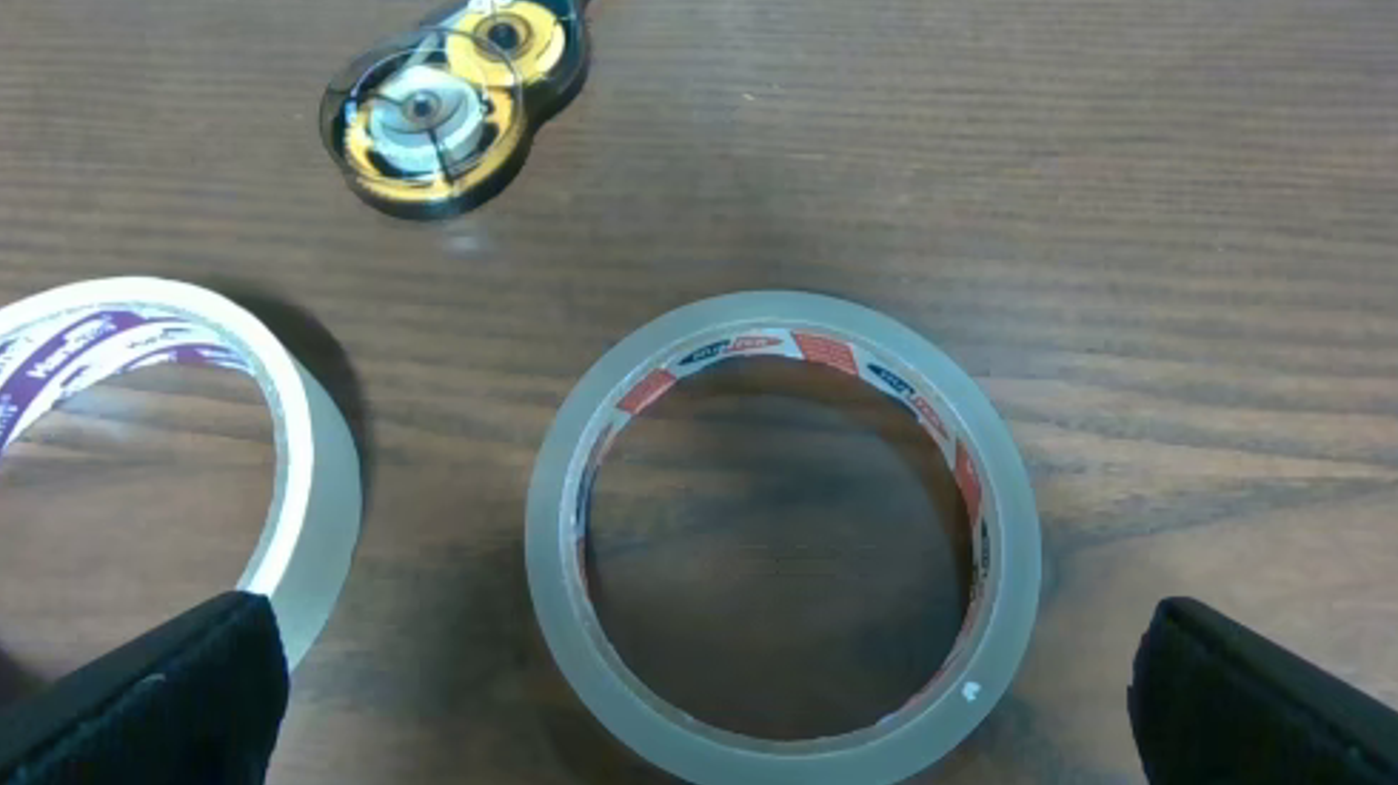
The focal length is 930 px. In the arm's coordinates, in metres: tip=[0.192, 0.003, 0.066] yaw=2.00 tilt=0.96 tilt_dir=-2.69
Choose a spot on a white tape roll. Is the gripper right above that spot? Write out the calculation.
White tape roll: at (95, 329)
Spot straight below the gripper: (704, 714)
Gap right in the image: about -0.125 m
Gap up in the image: about 0.070 m
Image right, in the arm's axes = (cos(yaw), sin(yaw)) = (cos(2.00), sin(2.00)) = (-0.416, 0.909)
Image up, in the arm's axes = (-sin(yaw), cos(yaw)) = (-0.909, -0.416)
Move = gap right * image right + gap up * image up = -0.125 * (-0.416, 0.909) + 0.070 * (-0.909, -0.416) = (-0.012, -0.143) m
Target = tip + move = (0.192, 0.003) + (-0.012, -0.143) = (0.180, -0.140) m
Length of the move = sqrt((-0.012)^2 + (-0.143)^2) = 0.144 m
Lined up (within 0.02 m)? 0.144 >= 0.02, so no
